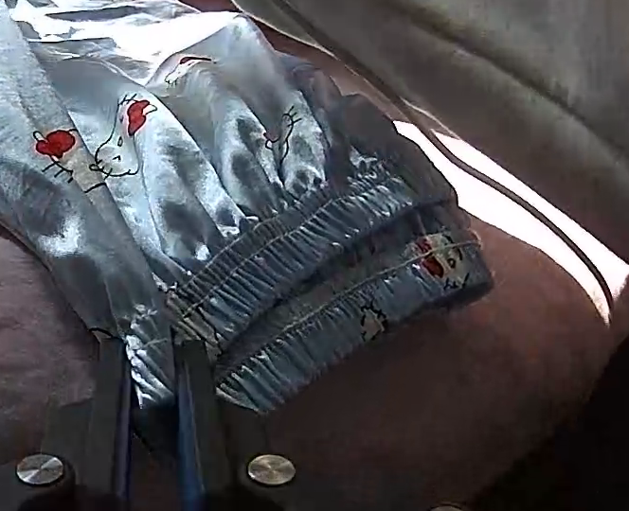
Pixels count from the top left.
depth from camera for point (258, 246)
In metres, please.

It's 0.132m away.

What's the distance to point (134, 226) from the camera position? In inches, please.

About 5.3in from the camera.

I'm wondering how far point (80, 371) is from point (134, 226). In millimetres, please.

~39mm

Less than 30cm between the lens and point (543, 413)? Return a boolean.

True

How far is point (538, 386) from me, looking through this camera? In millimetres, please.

Depth: 165mm.

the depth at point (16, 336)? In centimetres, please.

11.4cm.

